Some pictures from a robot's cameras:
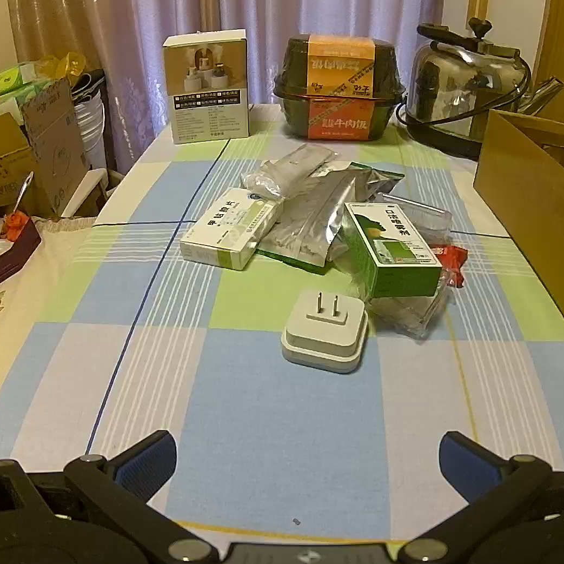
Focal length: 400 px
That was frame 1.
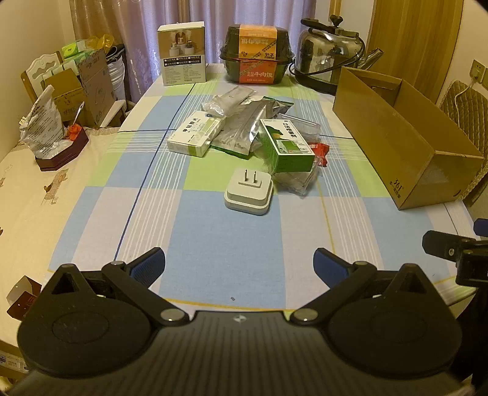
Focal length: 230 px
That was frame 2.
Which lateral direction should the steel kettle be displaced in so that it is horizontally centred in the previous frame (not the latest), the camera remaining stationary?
left
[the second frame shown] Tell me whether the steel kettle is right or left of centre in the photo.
right
